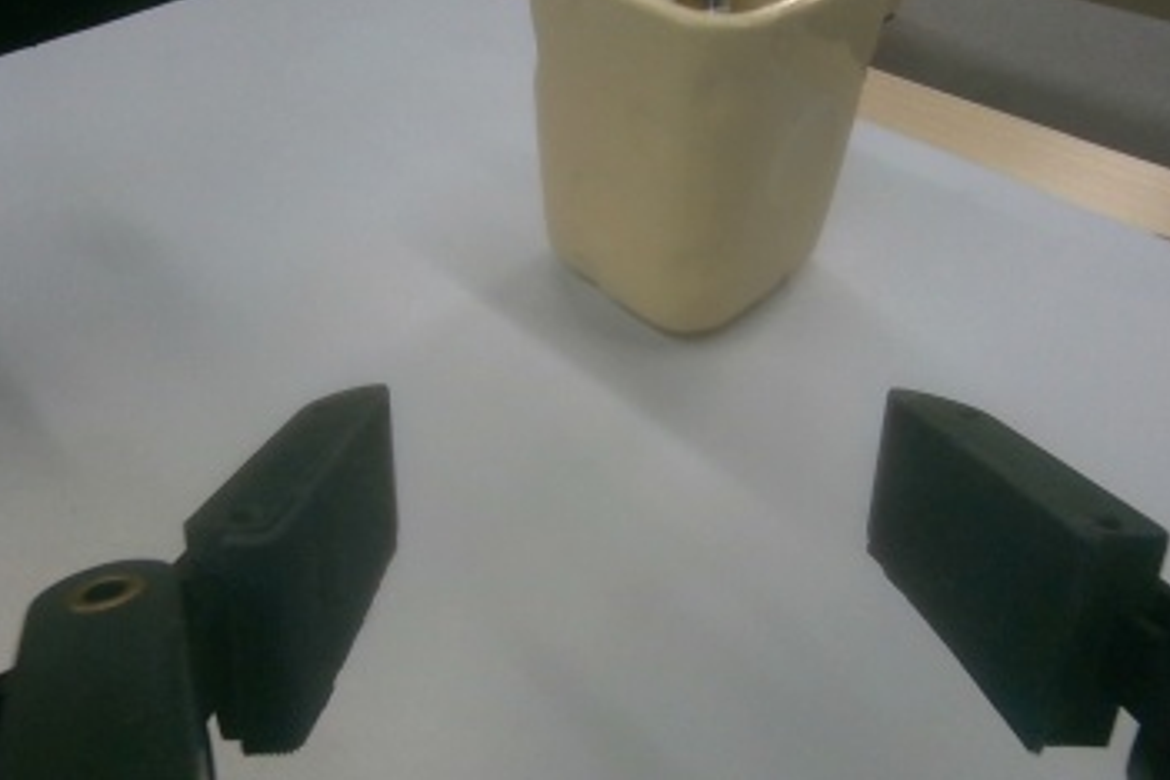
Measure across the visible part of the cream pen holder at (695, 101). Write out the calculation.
Real span: about 9.7 cm
Edges: (541, 156), (841, 156)
Apparent span = 841 - 541 = 300 px
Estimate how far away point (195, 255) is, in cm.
29.4
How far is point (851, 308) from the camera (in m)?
0.27
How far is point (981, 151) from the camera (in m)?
0.37
